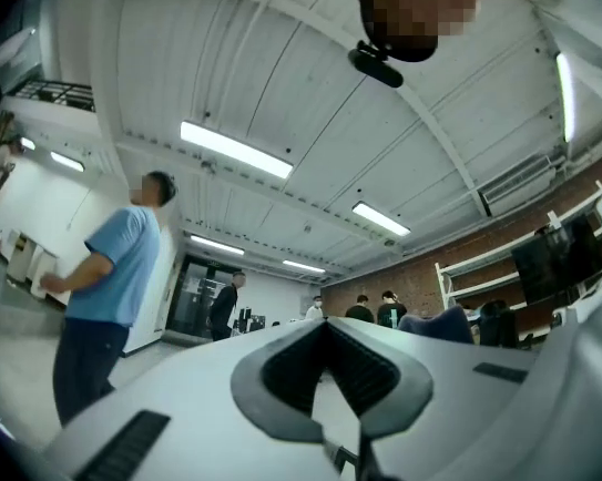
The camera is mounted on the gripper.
[request] The spot at pixel (422, 202) closer than the spot at pixel (283, 161)?
A) No
B) Yes
[reply] A
[request] Is the spot at pixel (234, 205) farther from the camera than the spot at pixel (469, 162), or is it the other way around?
A) the spot at pixel (234, 205)
B) the spot at pixel (469, 162)
[reply] A
[request] camera to the spot at pixel (357, 145) distance pls
A) 3.71 m
B) 1.69 m
[reply] B
